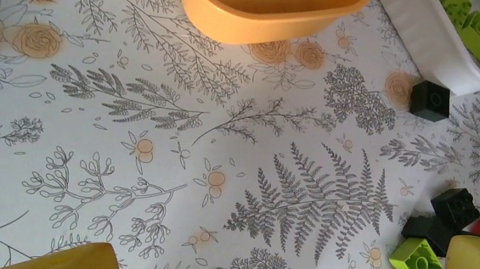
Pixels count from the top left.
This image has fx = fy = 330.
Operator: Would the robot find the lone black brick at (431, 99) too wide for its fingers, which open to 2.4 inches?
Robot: no
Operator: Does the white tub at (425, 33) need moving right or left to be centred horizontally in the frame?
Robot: left
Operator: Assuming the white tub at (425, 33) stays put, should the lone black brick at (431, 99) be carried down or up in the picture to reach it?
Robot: up
